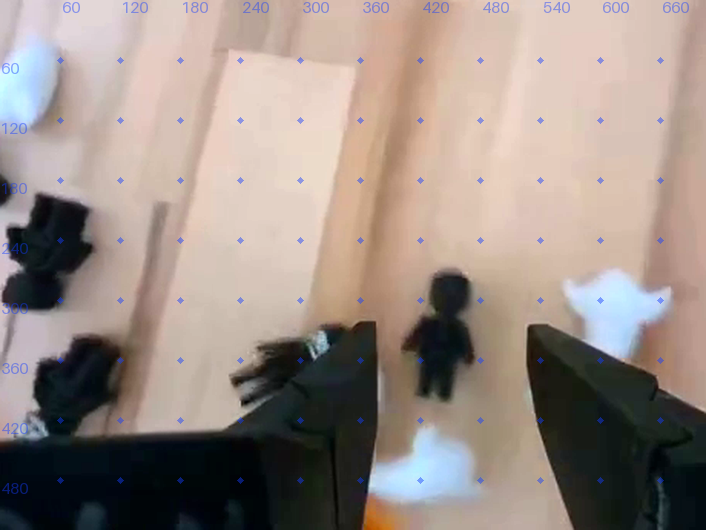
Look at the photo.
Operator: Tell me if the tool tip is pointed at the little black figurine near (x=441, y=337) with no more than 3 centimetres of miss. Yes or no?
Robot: yes
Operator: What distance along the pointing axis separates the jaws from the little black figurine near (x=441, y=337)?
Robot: 2.4 centimetres
